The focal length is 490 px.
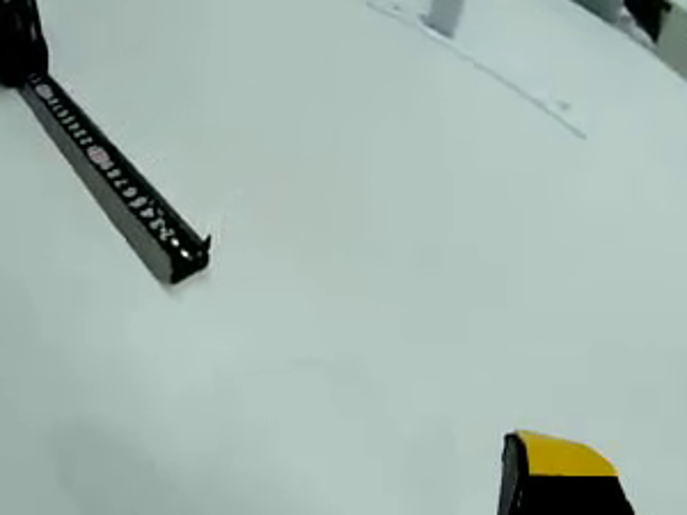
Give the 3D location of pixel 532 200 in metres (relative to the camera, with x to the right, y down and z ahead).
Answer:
(0.141, -0.037, 0.339)

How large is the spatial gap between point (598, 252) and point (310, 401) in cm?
23.9

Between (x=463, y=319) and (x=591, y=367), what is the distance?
0.305ft

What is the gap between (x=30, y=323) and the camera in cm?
19.7

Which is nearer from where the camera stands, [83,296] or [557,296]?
[83,296]

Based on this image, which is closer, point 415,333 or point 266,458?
point 266,458

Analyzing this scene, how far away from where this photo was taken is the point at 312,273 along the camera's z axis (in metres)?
0.258

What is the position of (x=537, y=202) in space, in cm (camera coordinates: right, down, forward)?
(14.4, -3.6, 33.7)

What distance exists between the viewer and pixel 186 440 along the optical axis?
190 millimetres

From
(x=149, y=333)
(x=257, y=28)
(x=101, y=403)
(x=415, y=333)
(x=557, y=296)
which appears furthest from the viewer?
(x=257, y=28)

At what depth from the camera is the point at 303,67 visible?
1.224ft

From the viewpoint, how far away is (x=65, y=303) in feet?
0.686

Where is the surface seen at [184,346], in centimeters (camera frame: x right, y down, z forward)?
(-7.2, 4.3, 21.5)

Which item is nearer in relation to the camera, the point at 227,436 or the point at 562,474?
the point at 562,474

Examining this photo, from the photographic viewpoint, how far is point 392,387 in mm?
229

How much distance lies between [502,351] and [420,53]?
0.982 ft

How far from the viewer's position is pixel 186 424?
0.636ft

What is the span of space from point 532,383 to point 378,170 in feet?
0.544

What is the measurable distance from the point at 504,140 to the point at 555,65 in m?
0.210

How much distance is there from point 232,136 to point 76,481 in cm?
23.0

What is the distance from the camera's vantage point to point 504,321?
26.8 centimetres

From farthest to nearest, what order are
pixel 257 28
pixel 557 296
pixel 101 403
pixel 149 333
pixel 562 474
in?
pixel 257 28 → pixel 557 296 → pixel 149 333 → pixel 101 403 → pixel 562 474

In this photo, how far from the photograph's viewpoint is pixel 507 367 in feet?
0.824
